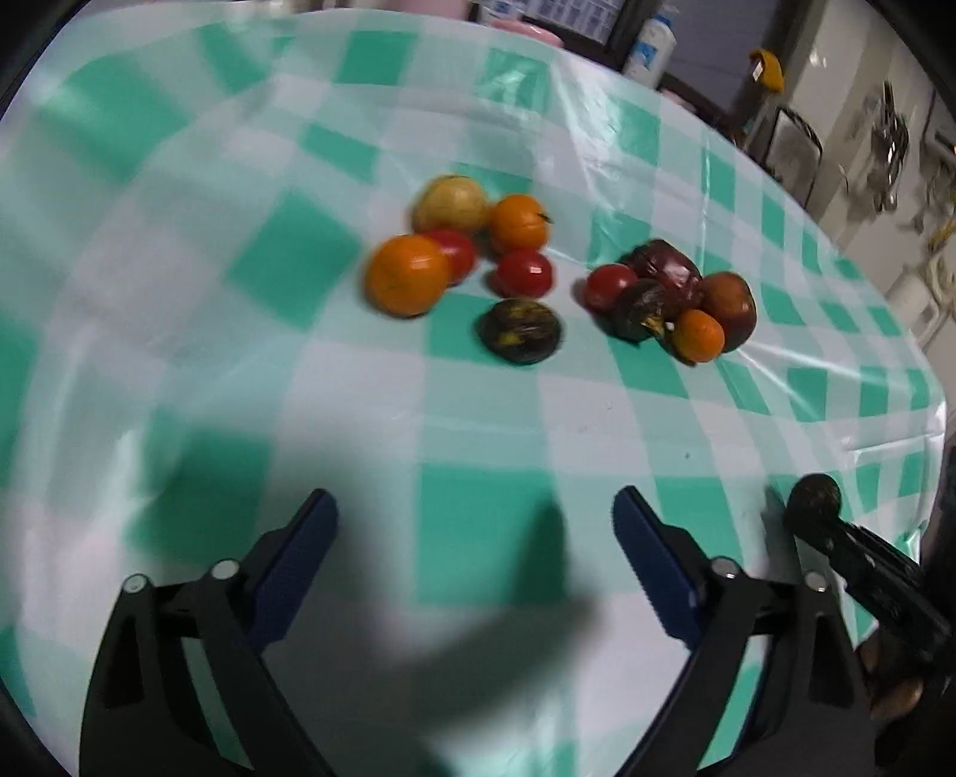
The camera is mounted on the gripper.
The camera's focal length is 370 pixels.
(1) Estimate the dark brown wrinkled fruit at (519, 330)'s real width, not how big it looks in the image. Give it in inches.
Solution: ~1.5 in.
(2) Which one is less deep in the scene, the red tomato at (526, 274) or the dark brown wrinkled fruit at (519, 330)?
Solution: The dark brown wrinkled fruit.
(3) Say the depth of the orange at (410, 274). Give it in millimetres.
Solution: ~164 mm.
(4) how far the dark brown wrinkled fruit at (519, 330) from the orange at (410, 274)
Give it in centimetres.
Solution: ~5.9 cm.
